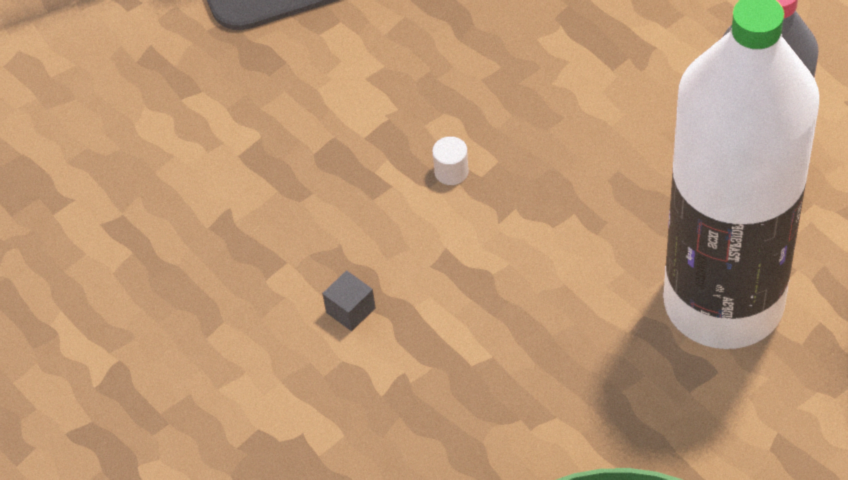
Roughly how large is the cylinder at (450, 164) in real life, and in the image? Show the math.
True size ≈ 3.6 cm
Edges: (450, 137), (450, 184)
Size in pixels = 184 - 137 = 47 px
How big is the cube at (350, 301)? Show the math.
True size ≈ 3.5 cm
Edges: (332, 283), (366, 317)
Size in pixels = sqrt((366 - 332)^2 + (317 - 283)^2) = 48 px
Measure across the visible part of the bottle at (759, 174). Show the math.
True size ≈ 8.5 cm
Edges: (673, 168), (806, 178)
Size in pixels = sqrt((806 - 673)^2 + (178 - 168)^2) = 133 px
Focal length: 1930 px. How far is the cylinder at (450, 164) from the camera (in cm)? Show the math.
Distance = focal length * true size / size in pixels = 1930 * 3.6 / 47 = 147.8 cm
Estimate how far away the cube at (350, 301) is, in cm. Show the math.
Distance = focal length * true size / size in pixels = 1930 * 3.5 / 48 = 140.7 cm
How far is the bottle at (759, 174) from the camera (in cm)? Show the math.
Distance = focal length * true size / size in pixels = 1930 * 8.5 / 133 = 123.3 cm
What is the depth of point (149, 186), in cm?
149.7
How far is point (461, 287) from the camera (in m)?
1.426
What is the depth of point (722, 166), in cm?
121.0
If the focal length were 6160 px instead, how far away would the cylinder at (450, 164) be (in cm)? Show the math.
Distance = focal length * true size / size in pixels = 6160 * 3.6 / 47 = 471.8 cm
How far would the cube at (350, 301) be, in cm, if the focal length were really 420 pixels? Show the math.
Distance = focal length * true size / size in pixels = 420 * 3.5 / 48 = 30.6 cm
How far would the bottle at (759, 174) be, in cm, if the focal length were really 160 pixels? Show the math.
Distance = focal length * true size / size in pixels = 160 * 8.5 / 133 = 10.2 cm
